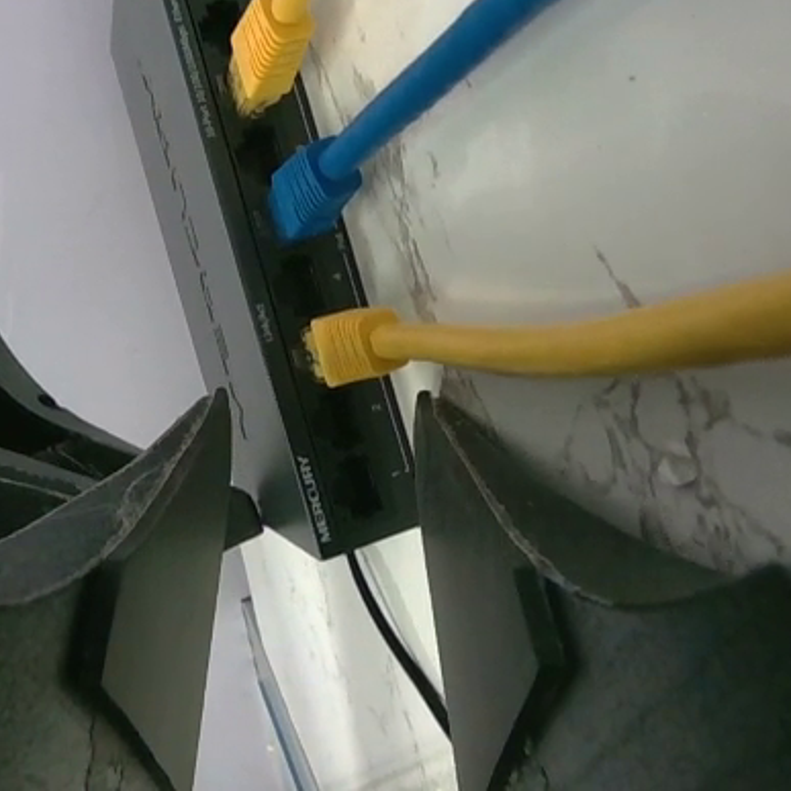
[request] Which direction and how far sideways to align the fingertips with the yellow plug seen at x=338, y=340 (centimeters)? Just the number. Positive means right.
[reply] +0.3
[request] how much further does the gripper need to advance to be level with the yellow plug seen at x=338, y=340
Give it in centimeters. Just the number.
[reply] 0.6
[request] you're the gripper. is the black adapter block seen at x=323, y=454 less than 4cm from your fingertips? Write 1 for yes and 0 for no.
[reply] 1
